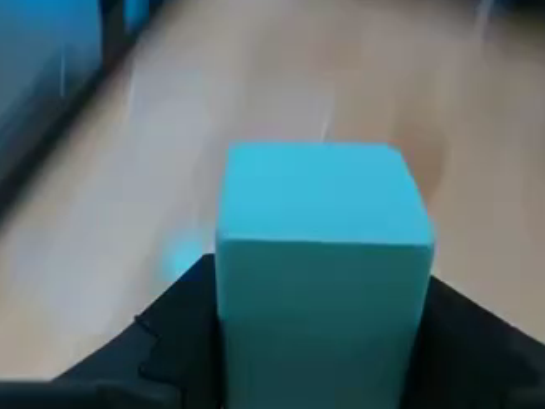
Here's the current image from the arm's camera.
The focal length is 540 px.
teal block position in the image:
x=317, y=297
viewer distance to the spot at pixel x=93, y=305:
33.7 cm
